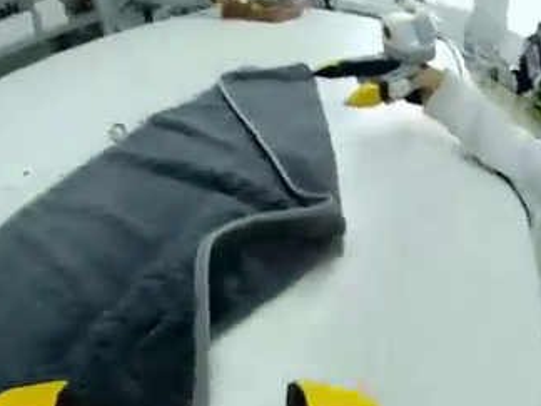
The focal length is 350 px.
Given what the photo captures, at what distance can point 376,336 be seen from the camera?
0.774 feet

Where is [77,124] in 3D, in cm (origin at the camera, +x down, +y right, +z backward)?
(-12.6, -28.7, -47.3)

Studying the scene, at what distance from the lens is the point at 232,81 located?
0.59 metres

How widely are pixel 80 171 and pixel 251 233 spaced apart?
24.0cm

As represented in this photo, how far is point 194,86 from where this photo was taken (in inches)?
23.90

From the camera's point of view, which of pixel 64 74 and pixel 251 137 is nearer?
pixel 251 137

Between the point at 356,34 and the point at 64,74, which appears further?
the point at 356,34

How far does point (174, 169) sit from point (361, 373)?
0.27 metres

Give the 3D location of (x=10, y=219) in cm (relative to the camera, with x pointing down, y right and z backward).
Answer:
(1.3, -26.0, -28.9)

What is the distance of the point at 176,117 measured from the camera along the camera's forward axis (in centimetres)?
47.0

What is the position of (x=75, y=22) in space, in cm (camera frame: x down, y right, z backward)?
(-129.7, -124.8, -195.3)

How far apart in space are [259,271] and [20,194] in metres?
0.29

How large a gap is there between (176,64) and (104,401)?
71.9 cm

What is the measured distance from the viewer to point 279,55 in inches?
32.14

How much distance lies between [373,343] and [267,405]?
0.289 feet

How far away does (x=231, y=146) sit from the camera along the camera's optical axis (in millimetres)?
419

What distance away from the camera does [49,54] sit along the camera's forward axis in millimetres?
2261

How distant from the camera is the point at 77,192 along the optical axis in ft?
1.07

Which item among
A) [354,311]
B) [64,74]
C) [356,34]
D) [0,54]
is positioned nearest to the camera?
[354,311]

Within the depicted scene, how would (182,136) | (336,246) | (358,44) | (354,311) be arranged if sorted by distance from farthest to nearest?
(358,44), (182,136), (336,246), (354,311)

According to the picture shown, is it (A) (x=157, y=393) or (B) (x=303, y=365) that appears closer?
(A) (x=157, y=393)

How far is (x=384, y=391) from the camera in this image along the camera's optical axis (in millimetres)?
201

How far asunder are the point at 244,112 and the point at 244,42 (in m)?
0.54
